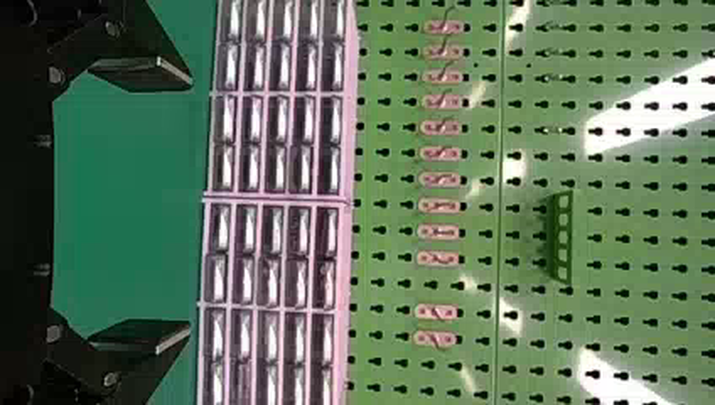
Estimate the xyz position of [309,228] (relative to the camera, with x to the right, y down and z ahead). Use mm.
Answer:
(-75, 34, 551)

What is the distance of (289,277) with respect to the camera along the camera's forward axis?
0.550 metres

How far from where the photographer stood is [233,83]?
1.861 ft

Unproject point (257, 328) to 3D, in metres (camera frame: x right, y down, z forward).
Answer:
(-0.155, 0.185, 0.550)

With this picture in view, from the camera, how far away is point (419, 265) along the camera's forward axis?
68.8 centimetres

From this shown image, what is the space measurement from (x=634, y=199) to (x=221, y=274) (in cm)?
73.3

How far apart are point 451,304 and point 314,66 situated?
48.2 centimetres

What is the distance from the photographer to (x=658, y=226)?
2.154 ft

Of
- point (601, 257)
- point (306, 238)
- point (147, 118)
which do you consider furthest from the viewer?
point (601, 257)

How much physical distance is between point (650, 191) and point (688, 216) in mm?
80

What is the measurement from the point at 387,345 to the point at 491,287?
0.732ft

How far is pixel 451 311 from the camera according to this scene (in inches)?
26.68

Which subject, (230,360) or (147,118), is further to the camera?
(230,360)

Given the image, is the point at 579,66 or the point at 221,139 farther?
the point at 579,66

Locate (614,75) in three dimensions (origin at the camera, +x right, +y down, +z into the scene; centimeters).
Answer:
(47.9, -24.6, 67.6)

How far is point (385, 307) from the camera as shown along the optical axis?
688mm

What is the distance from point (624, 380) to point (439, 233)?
1.393ft

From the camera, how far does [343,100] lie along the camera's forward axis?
0.559 metres

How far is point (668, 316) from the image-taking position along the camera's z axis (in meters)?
0.648

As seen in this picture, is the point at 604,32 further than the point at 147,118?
Yes

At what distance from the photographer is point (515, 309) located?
26.40 inches

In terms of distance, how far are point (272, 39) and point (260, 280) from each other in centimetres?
37.5

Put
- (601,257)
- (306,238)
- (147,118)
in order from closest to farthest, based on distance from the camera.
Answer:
(147,118)
(306,238)
(601,257)
